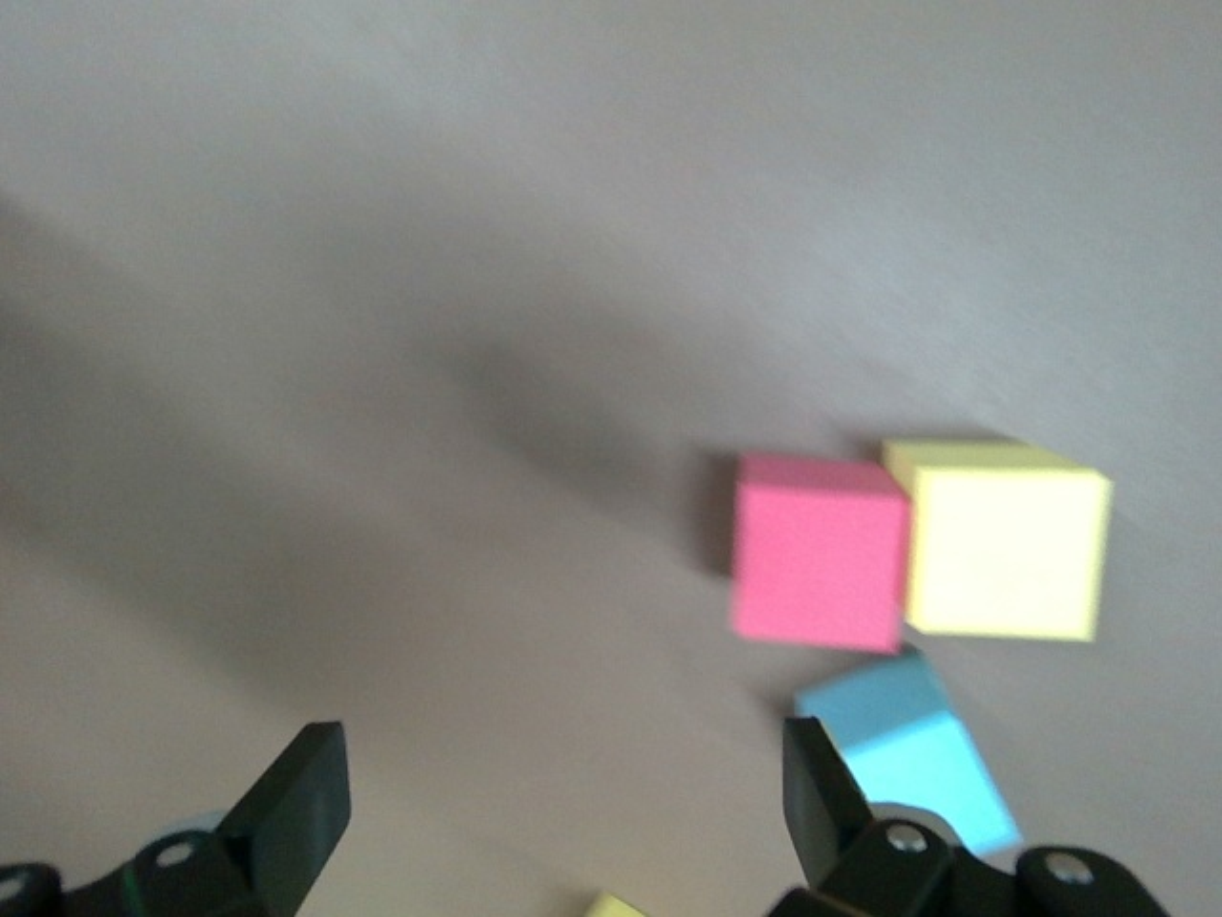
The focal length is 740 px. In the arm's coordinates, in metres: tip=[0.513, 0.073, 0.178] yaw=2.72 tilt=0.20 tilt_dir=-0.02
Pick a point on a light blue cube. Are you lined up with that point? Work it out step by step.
Light blue cube: pixel (913, 751)
Spot straight below the gripper: (660, 515)
Gap right in the image ≈ 0.105 m
Gap up in the image ≈ -0.075 m
Image right, in the arm's axes = (cos(yaw), sin(yaw)) = (cos(2.72), sin(2.72)) = (-0.912, 0.409)
Image up, in the arm's axes = (-sin(yaw), cos(yaw)) = (-0.409, -0.912)
Move = gap right · image right + gap up · image up = 0.105 · (-0.912, 0.409) + (-0.075) · (-0.409, -0.912) = (-0.065, 0.111) m
New position = tip + move = (0.513, 0.073) + (-0.065, 0.111) = (0.448, 0.184) m
Length of the move = √((-0.065)² + 0.111²) = 0.129 m
Lined up (within 0.02 m)? 0.129 ≥ 0.02, so no
